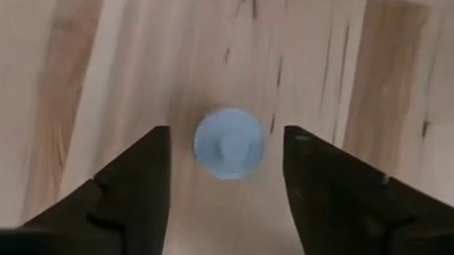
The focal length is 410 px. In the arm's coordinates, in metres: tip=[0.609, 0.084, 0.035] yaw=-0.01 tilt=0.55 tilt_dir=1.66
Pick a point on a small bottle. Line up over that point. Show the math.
Small bottle: pixel (228, 138)
Going straight down, the gripper lands at: (231, 141)
Offset right in the image ~ -0.001 m
Offset up in the image ~ 0.001 m
Image right, in the arm's axes = (cos(yaw), sin(yaw)) = (cos(-0.01), sin(-0.01)) = (1.000, -0.010)
Image up, in the arm's axes = (-sin(yaw), cos(yaw)) = (0.010, 1.000)
Move = offset right * image right + offset up * image up = -0.001 * (1.000, -0.010) + 0.001 * (0.010, 1.000) = (-0.001, 0.001) m
Target = tip + move = (0.609, 0.084) + (-0.001, 0.001) = (0.608, 0.085) m
Distance to move = sqrt((-0.001)**2 + 0.001**2) = 0.001 m
Lined up before the move (within 0.02 m)? 0.001 < 0.02, so yes
